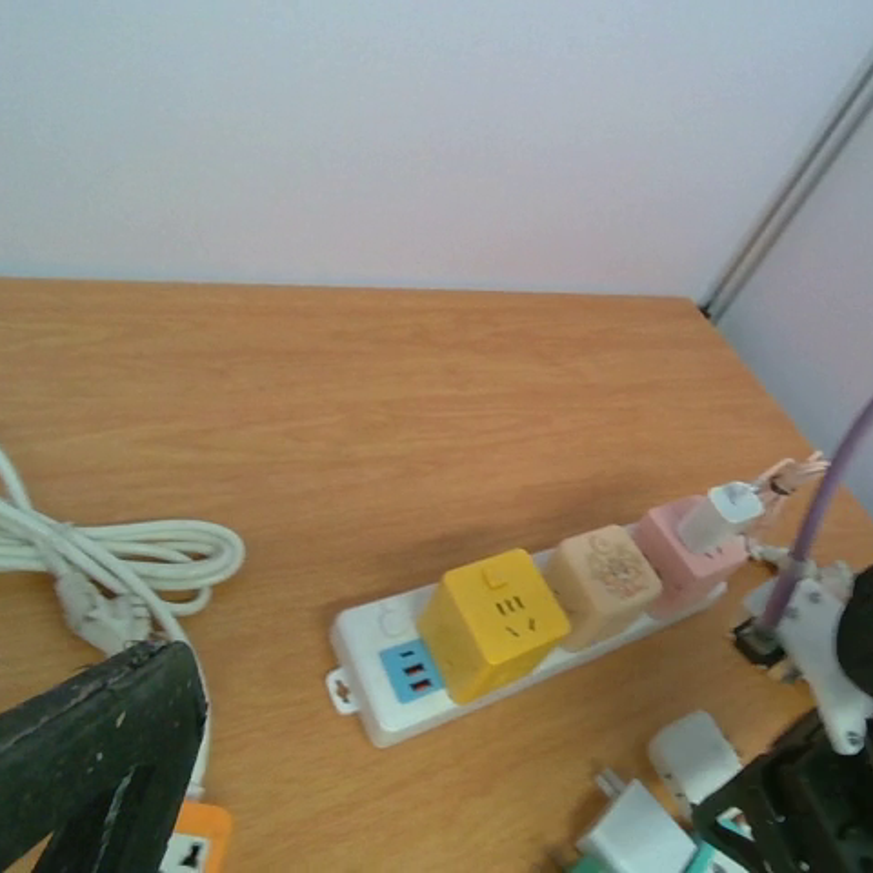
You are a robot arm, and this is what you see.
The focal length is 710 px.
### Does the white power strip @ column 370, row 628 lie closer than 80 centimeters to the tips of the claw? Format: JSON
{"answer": true}

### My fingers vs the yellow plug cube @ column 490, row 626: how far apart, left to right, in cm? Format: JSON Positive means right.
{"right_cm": -2.4}

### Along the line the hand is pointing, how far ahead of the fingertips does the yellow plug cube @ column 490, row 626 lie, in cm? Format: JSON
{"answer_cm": 22.9}

